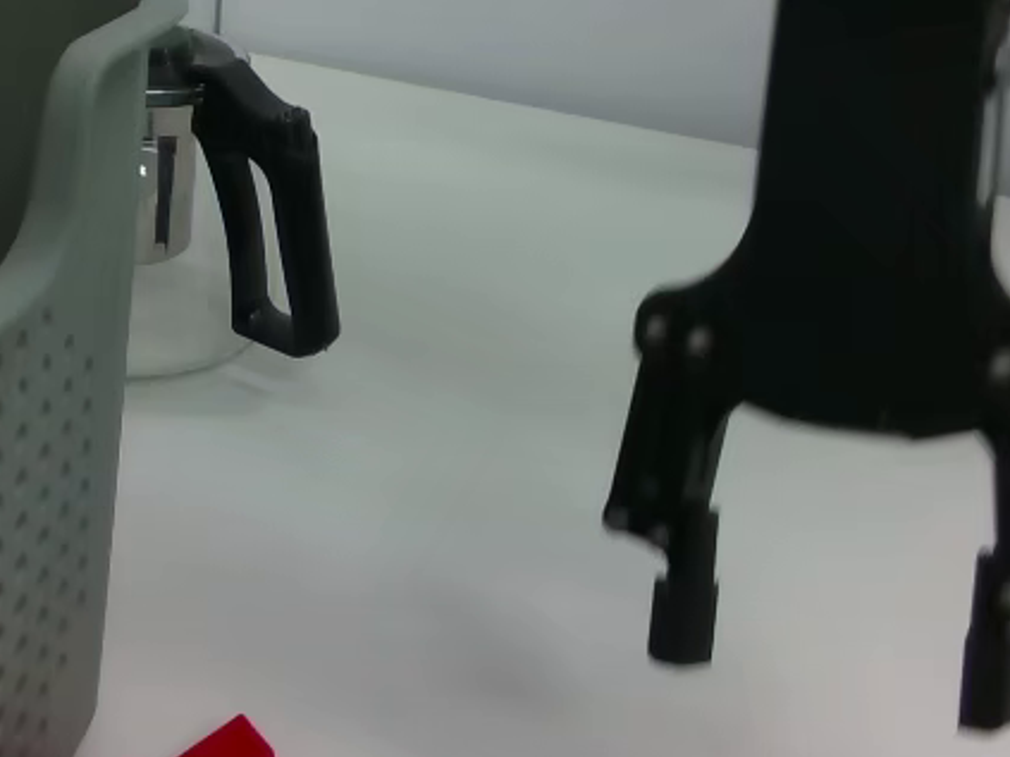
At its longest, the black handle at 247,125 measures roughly 11.0 centimetres.
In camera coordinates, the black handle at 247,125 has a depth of 50.2 centimetres.
